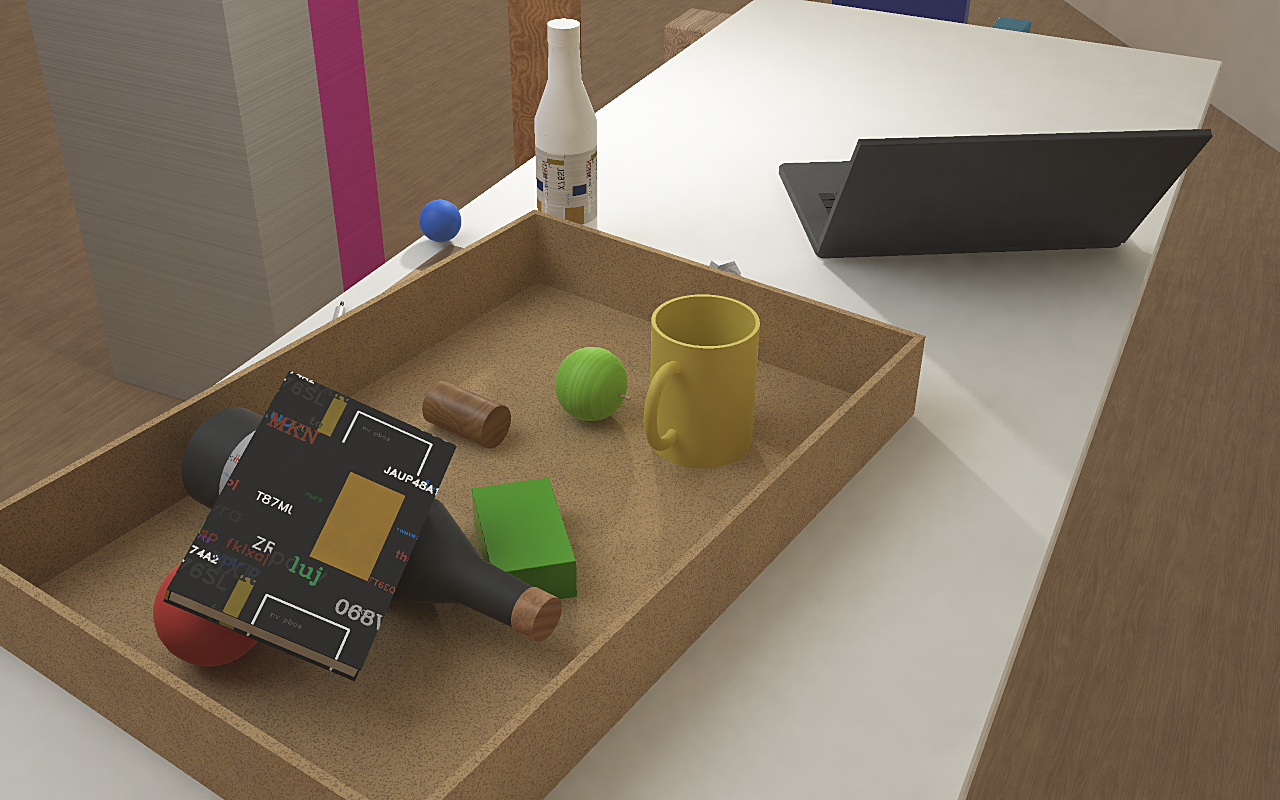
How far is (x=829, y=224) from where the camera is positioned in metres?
1.291

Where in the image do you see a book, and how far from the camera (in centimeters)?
(314,527), 82.3 centimeters

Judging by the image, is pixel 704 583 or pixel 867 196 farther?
pixel 867 196

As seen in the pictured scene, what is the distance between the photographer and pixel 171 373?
2548 mm

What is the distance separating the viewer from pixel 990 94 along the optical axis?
5.734 feet

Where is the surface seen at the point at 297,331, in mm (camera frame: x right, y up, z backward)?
(-311, 62, -1221)

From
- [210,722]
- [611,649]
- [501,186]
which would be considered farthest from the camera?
[501,186]

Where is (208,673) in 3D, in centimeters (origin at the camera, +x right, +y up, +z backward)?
(-27.4, -17.3, -85.3)

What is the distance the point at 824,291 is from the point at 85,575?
0.706m

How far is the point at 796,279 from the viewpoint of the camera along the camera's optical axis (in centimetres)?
131.4

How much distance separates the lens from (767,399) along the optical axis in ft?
3.694

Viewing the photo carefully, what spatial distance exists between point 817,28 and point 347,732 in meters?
1.444

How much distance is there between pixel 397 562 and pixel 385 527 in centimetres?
2.5

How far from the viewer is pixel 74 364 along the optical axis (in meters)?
2.684

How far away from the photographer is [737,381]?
3.307 ft

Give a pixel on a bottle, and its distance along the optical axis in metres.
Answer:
(566, 133), 1.265 metres

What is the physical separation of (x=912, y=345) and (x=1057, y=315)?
10.53 inches

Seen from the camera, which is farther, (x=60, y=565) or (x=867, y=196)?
(x=867, y=196)

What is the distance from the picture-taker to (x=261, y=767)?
722mm
